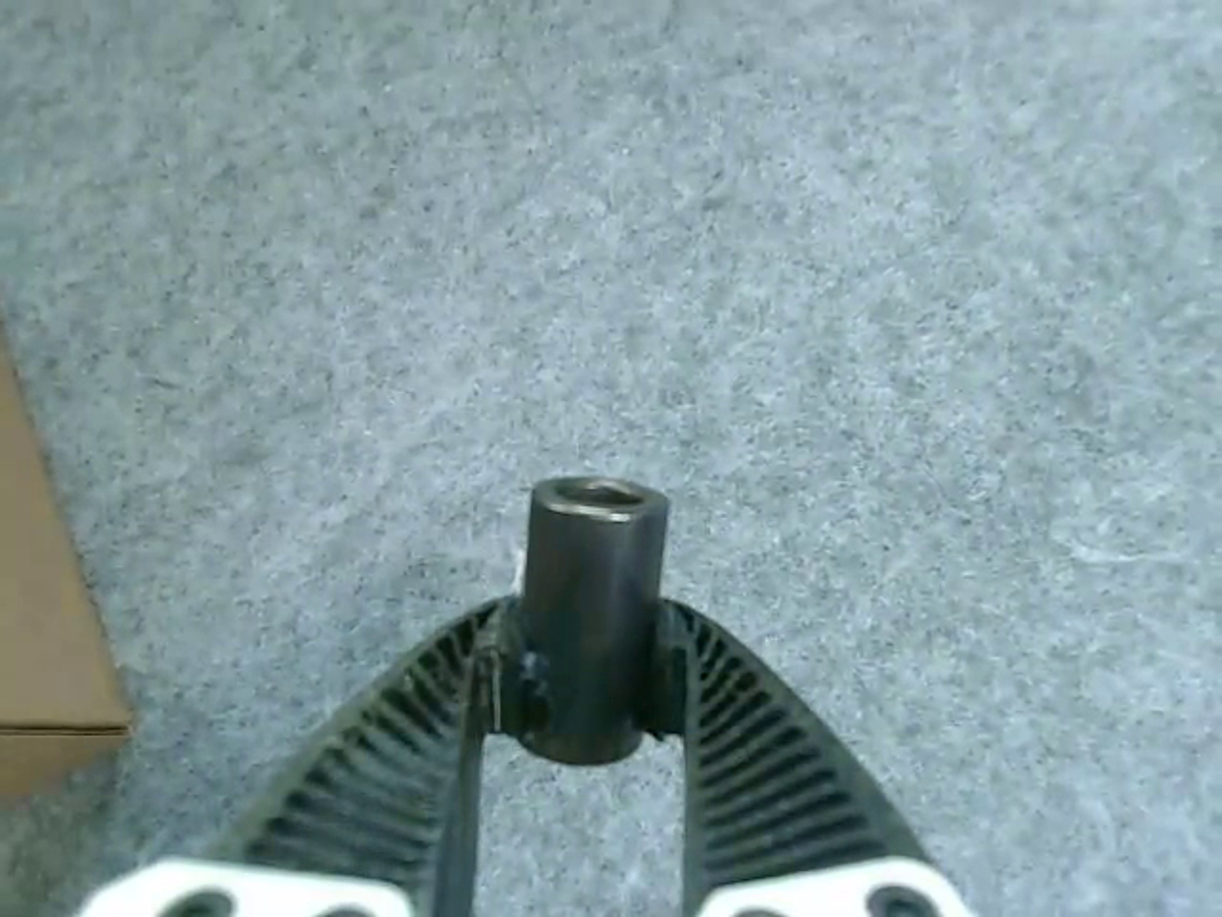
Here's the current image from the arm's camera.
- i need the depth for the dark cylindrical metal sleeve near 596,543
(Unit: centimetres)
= 11.4
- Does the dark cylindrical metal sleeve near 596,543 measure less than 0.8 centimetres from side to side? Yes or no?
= No.
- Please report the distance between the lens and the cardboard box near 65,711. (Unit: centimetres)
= 19.4
